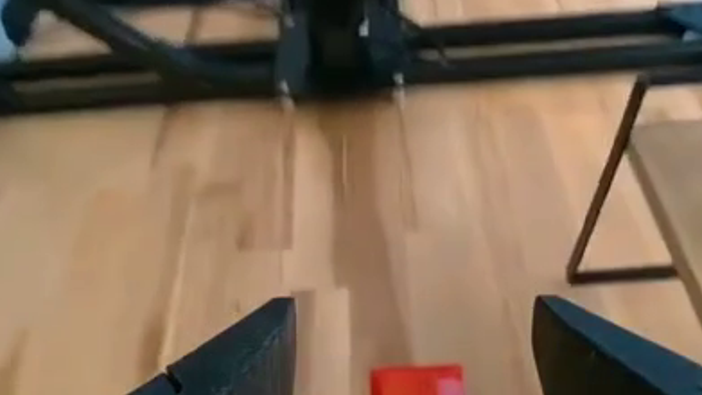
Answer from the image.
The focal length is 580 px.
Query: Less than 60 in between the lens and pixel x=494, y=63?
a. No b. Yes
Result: b
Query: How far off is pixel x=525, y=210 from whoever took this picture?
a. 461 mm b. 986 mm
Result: a
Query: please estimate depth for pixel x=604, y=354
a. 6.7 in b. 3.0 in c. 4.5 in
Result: b
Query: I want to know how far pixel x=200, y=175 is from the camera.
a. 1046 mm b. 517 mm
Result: b
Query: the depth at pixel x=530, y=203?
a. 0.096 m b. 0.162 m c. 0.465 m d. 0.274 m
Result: c
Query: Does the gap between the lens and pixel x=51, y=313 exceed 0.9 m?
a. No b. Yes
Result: a
